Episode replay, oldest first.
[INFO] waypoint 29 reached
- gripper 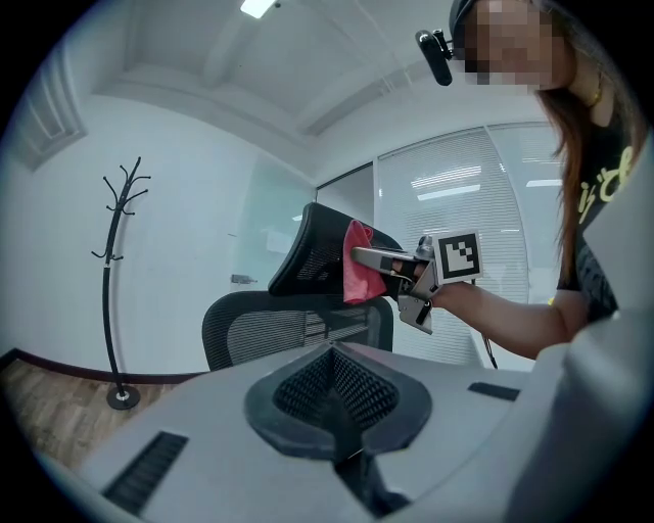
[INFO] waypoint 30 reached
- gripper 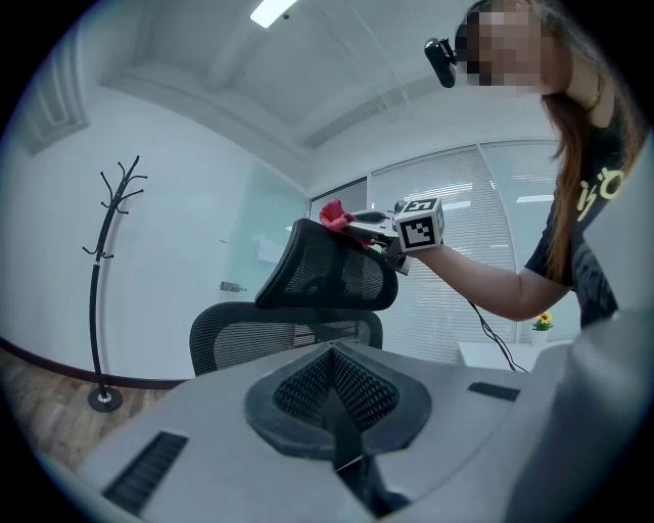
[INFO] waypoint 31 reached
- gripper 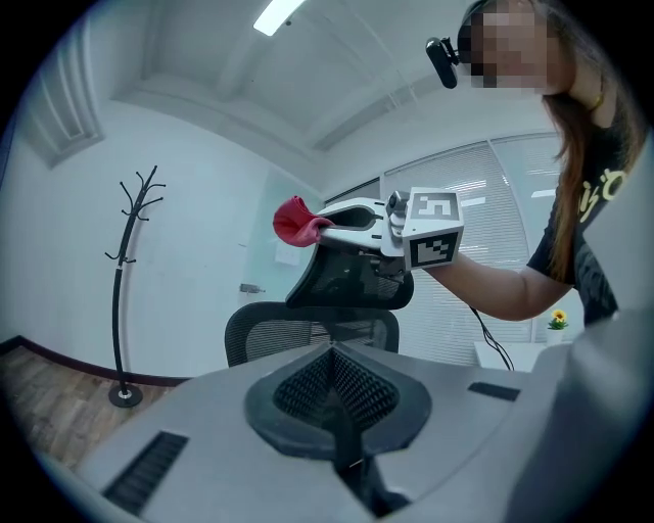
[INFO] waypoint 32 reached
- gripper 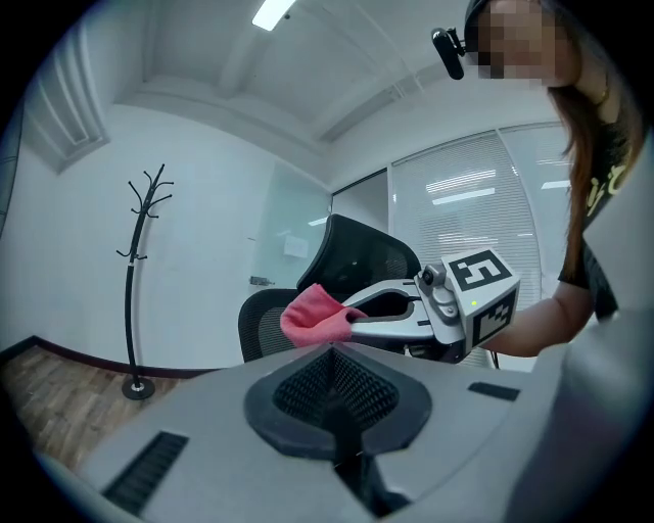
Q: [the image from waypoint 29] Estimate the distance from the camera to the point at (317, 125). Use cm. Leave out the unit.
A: 199.3
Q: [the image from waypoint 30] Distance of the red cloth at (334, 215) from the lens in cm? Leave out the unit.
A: 32.5
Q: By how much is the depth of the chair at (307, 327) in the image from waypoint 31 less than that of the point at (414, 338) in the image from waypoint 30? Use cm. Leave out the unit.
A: 64.1
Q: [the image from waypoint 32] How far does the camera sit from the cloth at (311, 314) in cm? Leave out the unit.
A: 15.8
